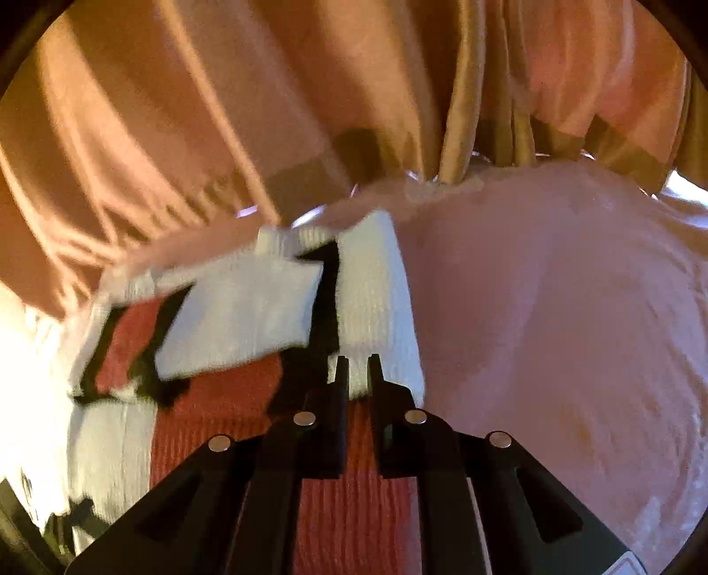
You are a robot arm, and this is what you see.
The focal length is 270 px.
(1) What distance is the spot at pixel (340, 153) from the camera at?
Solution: Around 287 mm.
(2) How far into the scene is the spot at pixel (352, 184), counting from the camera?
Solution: 322 mm.
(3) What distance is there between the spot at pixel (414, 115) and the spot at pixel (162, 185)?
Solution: 351 mm
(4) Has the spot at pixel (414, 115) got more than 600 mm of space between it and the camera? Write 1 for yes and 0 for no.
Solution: 0
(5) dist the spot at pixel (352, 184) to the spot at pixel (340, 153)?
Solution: They're about 46 mm apart.
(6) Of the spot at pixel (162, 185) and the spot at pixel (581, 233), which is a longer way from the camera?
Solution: the spot at pixel (162, 185)
